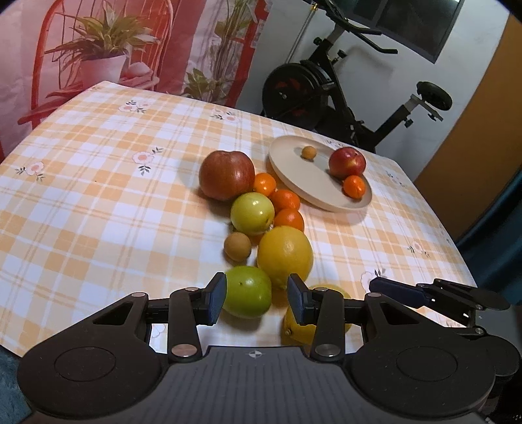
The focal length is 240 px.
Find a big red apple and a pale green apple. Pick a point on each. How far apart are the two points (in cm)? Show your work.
Big red apple: pixel (226, 174), depth ≈ 26.0 cm
Pale green apple: pixel (252, 212), depth ≈ 24.9 cm
Gap in the image plane ≈ 5.0 cm
Depth gap = 26.0 - 24.9 = 1.1 cm
Total distance = sqrt(gap in the image plane^2 + depth gap^2) = sqrt(5.0^2 + 1.1^2) = 5.1 cm
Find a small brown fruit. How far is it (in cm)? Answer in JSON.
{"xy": [308, 152], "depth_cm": 42.6}
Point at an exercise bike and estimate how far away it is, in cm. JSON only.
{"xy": [330, 87], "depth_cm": 117.4}
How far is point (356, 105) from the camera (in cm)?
136.4
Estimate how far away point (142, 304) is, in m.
0.09
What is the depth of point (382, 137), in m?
1.11
